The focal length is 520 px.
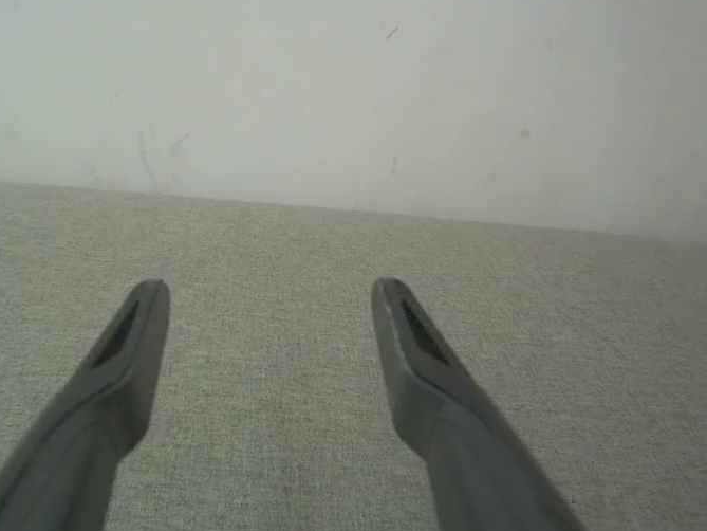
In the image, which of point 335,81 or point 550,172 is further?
point 550,172

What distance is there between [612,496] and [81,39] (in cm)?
52.0

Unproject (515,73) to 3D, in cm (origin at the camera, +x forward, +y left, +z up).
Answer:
(51.2, -15.5, 18.5)

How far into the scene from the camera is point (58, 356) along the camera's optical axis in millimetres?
231

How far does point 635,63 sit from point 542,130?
10.1 cm

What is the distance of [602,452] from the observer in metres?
0.240

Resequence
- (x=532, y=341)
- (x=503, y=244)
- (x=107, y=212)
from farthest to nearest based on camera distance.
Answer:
(x=503, y=244)
(x=107, y=212)
(x=532, y=341)

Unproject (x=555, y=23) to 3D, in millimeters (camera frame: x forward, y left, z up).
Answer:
(487, -186, 223)

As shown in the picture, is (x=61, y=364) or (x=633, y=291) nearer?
(x=61, y=364)

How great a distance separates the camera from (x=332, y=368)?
0.253m

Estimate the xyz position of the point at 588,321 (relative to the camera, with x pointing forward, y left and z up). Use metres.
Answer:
(0.325, -0.135, -0.031)

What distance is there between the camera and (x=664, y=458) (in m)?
0.243

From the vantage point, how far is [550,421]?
25.0cm

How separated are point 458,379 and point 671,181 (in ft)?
2.024

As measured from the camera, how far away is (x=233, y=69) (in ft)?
1.586

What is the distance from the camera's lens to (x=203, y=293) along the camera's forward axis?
28.9 cm

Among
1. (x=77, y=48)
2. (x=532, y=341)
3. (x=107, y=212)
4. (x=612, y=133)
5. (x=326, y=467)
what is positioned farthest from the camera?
(x=612, y=133)

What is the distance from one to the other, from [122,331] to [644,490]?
222 mm

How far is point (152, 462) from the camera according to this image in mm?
197

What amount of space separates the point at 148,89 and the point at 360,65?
0.688 feet

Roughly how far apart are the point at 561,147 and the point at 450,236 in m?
0.233

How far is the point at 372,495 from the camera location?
0.668 feet

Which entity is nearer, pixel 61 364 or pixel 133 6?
pixel 61 364
